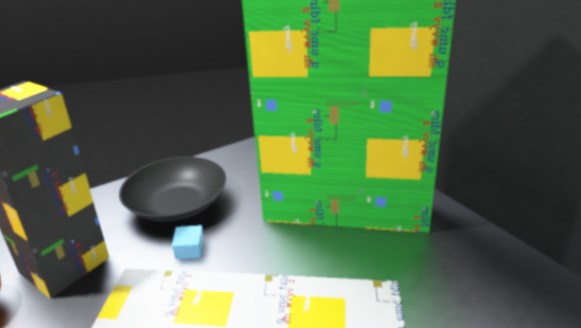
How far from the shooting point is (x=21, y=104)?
0.42 m

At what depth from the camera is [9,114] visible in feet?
1.32

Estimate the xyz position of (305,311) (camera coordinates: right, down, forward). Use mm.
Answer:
(14, 143, 469)

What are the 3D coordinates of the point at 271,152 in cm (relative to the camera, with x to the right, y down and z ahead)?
(-2.1, -1.3, 53.8)

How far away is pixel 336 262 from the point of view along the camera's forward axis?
52.5 centimetres

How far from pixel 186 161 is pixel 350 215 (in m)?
0.25

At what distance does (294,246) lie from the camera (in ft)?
1.81

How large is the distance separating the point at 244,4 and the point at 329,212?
258 millimetres

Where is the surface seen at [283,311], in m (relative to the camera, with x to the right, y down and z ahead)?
(-0.007, 0.144, 0.470)

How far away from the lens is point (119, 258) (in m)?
0.54

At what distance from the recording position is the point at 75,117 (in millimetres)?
2354

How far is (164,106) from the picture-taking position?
7.947 ft

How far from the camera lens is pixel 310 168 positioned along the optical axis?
541 mm

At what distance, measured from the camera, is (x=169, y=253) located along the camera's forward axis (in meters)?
0.55

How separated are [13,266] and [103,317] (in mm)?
157
